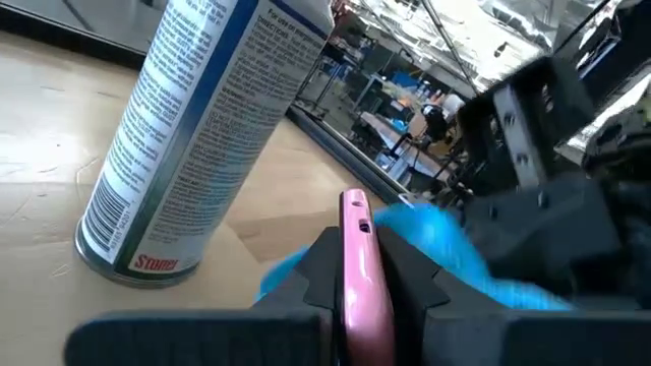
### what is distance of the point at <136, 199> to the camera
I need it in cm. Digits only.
14.8

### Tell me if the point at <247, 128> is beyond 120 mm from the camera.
Yes.

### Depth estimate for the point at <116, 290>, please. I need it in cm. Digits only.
16.3

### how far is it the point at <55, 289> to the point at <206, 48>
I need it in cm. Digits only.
12.9

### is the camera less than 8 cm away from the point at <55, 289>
No.

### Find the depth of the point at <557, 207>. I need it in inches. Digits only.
4.9

